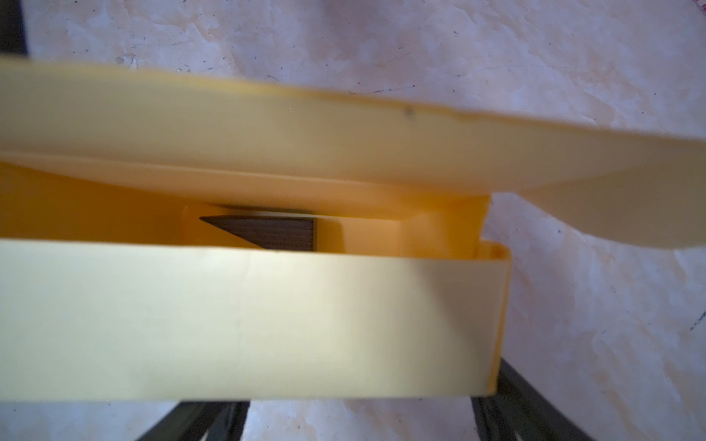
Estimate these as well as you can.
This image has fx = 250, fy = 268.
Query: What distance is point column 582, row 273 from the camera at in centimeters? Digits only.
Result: 18.8
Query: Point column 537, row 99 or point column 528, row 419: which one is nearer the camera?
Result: point column 528, row 419
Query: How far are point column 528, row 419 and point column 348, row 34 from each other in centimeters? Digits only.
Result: 25.0
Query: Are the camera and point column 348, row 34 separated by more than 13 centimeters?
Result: yes
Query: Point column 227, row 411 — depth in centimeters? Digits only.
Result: 7.6
